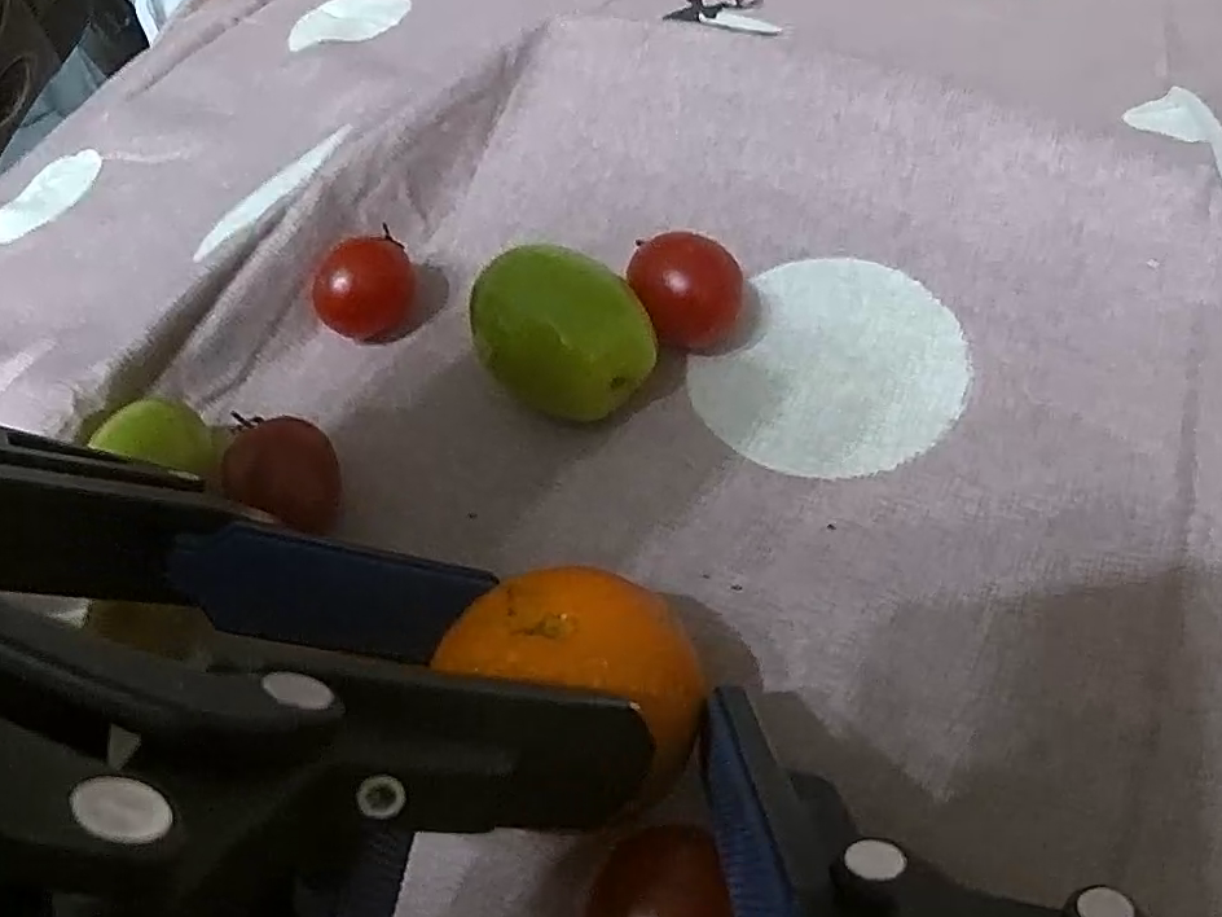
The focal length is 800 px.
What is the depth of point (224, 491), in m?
0.170
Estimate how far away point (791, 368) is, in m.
0.181
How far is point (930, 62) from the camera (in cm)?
24.9
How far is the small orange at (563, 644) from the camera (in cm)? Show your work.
Physical size ≈ 3.7 cm
Edges: (487, 593), (696, 734)
Size in the image = √((696 - 487)² + (734 - 593)²) = 252 px
Depth = focal length × physical size / size in the image = 800 × 3.7 / 252 = 11.7 cm
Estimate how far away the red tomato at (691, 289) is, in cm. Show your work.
Physical size ≈ 2.9 cm
Edges: (661, 234), (721, 342)
Size in the image = √((721 - 661)² + (342 - 234)²) = 124 px
Depth = focal length × physical size / size in the image = 800 × 2.9 / 124 = 18.7 cm
